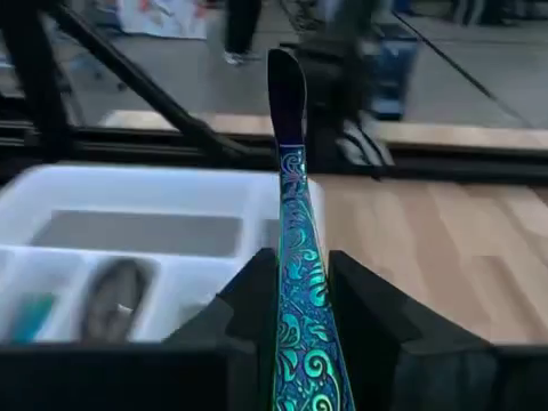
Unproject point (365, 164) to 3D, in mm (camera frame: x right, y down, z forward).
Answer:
(114, -50, 463)

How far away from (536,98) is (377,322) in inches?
125.32

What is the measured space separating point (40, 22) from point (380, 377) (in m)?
0.500

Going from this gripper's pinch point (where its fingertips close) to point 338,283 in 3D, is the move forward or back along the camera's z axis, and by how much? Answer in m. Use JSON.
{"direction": "back", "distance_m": 0.022}

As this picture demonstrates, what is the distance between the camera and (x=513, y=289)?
0.320 meters

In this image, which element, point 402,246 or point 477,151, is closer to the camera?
point 402,246

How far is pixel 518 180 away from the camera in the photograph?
0.454 metres

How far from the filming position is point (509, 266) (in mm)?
343

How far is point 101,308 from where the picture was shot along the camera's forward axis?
266 mm

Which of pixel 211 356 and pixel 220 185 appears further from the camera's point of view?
pixel 220 185

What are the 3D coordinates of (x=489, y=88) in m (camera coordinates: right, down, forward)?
(1.580, -0.860, 2.737)

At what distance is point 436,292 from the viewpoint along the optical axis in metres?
0.317

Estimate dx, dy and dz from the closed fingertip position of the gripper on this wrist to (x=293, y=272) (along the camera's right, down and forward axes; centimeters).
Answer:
(-0.4, -0.2, -1.7)

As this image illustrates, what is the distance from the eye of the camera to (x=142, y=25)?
3.474 m

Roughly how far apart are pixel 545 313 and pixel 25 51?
0.584 m

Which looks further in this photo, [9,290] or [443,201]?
[443,201]

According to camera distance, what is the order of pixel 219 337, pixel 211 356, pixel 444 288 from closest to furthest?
pixel 211 356
pixel 219 337
pixel 444 288

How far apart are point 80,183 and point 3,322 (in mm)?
158

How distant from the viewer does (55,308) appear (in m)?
0.261

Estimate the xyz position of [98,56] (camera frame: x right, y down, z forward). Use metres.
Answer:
(-0.202, -0.172, 0.422)

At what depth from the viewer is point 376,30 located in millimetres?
392

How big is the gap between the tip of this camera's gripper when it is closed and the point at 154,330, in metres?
0.183

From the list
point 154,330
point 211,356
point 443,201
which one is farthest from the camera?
point 443,201

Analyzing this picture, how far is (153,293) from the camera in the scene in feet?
0.860

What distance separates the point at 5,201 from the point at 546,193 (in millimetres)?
583

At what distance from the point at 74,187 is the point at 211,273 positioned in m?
0.198

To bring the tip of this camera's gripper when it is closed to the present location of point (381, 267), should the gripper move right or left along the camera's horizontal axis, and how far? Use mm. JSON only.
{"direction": "right", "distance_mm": 90}
